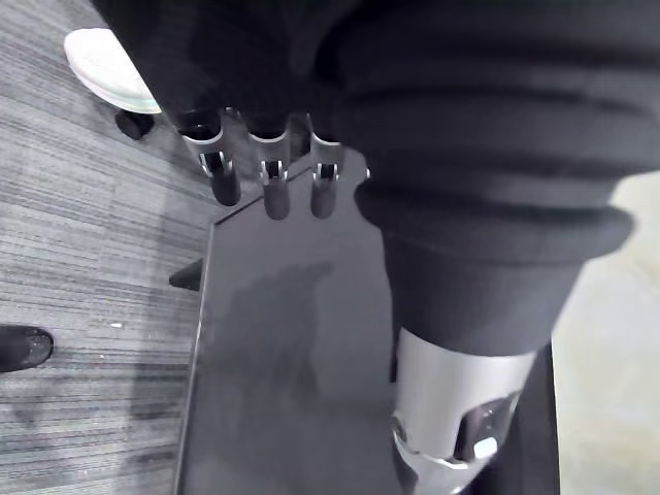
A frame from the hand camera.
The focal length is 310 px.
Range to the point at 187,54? 69 millimeters or so.
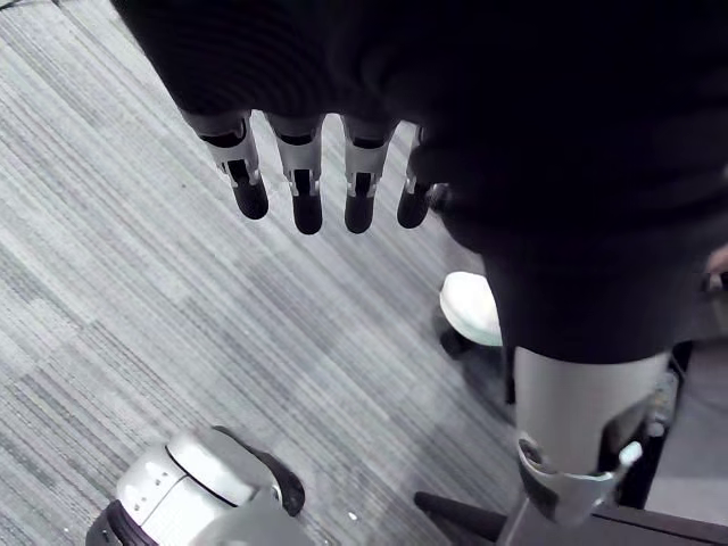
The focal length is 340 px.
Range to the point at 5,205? 491 millimeters or so.
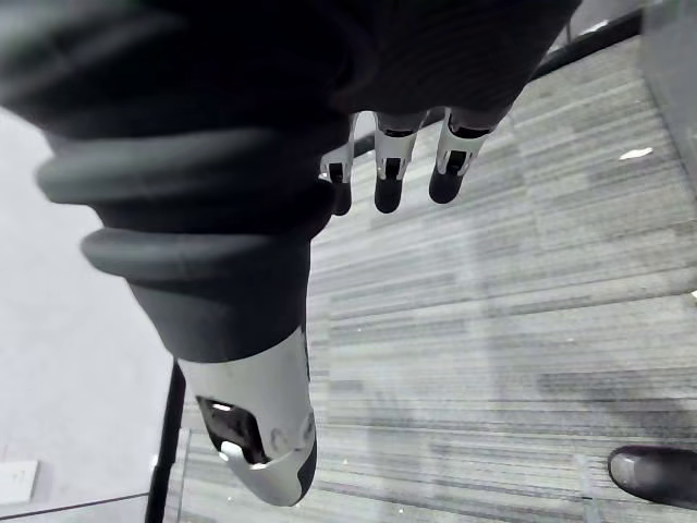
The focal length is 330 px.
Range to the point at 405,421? 604 millimeters or so.
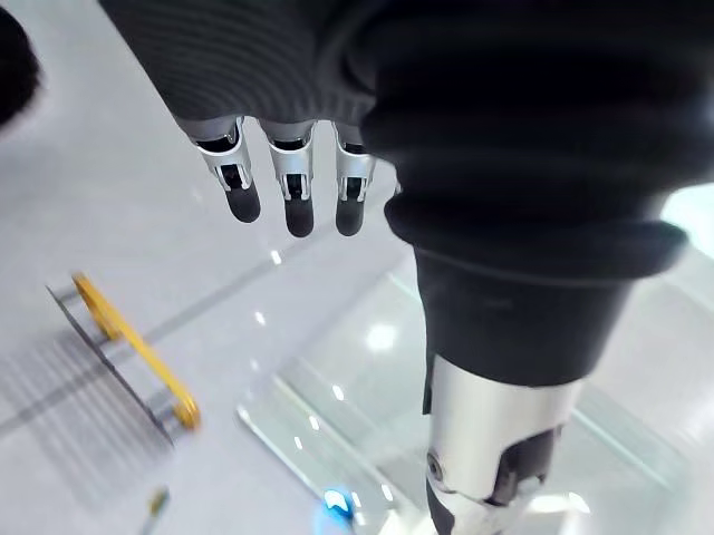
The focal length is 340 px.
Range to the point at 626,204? 75 millimeters or so.
